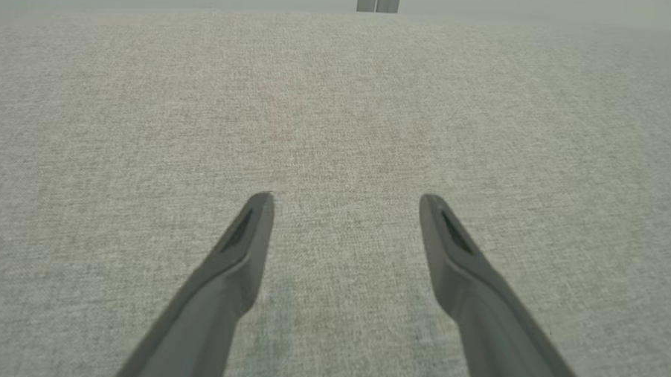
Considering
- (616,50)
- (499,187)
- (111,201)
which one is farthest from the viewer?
(616,50)

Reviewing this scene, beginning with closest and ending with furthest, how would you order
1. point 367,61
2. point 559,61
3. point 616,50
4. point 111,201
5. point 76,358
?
point 76,358 → point 111,201 → point 367,61 → point 559,61 → point 616,50

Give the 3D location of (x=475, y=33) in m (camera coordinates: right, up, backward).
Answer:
(0.121, 0.134, -0.308)

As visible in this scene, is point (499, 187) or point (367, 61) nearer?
point (499, 187)

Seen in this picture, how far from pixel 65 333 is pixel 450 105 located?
205 mm

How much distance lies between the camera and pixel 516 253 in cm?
14.4

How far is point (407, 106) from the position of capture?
0.208 meters

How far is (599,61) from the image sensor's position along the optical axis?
11.25 inches

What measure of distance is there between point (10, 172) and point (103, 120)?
45 mm

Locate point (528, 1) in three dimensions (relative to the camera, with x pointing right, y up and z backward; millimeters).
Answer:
(356, 346, -652)

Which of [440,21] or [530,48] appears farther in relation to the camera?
[440,21]

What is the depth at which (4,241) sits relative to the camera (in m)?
0.130

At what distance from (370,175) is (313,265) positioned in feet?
0.177

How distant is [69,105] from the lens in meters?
0.187

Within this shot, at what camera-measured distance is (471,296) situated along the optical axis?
7.3 centimetres

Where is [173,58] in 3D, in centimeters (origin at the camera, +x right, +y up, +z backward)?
(-10.3, 8.4, -22.9)

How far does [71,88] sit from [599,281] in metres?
0.273

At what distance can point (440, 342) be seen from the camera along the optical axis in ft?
0.392

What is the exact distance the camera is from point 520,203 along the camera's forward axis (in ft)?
0.534

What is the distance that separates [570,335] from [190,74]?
22.6 centimetres

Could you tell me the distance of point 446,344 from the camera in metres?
0.119

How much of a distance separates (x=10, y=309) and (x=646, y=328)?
22.0 centimetres

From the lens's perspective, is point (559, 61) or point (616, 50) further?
point (616, 50)
